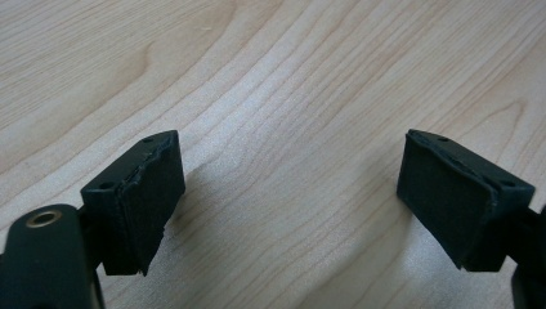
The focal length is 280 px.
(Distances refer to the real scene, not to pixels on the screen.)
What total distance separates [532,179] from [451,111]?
0.124 ft

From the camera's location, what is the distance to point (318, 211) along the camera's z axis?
100 millimetres

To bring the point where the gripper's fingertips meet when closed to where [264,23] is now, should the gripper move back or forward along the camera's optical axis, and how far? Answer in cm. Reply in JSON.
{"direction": "forward", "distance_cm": 2.9}

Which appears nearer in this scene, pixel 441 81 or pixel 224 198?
pixel 224 198

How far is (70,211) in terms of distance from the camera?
0.063 meters

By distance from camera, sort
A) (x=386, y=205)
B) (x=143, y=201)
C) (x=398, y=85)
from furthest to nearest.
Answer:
(x=398, y=85), (x=386, y=205), (x=143, y=201)

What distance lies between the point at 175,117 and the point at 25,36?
0.293 feet

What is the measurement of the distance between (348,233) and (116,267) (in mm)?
70

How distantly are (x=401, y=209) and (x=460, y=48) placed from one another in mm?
87

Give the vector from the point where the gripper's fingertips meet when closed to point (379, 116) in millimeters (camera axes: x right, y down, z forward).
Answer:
(39, -11, 8)

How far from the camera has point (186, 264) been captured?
93 mm

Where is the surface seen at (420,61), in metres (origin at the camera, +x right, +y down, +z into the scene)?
(0.068, -0.043, 0.127)

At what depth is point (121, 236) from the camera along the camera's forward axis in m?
0.064

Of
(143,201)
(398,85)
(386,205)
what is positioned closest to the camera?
(143,201)

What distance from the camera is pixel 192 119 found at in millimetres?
114

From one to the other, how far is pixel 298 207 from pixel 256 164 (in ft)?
0.074

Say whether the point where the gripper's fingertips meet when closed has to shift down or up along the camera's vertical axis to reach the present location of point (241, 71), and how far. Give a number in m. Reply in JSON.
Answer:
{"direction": "up", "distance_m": 0.032}

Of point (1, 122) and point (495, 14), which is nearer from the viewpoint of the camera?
point (1, 122)

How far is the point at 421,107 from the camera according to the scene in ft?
0.385

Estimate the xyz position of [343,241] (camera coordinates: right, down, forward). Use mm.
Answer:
(24, 30, 96)

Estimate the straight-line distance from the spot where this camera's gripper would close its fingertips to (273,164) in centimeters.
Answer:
0.9

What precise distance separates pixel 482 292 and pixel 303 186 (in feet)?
0.217

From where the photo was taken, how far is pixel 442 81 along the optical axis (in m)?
0.123

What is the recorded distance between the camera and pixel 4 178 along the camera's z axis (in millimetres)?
103

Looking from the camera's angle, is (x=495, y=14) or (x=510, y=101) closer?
(x=510, y=101)

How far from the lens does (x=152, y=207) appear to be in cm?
7.4

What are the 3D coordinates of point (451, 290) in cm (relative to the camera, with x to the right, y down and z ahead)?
(5.7, 4.4, 8.9)
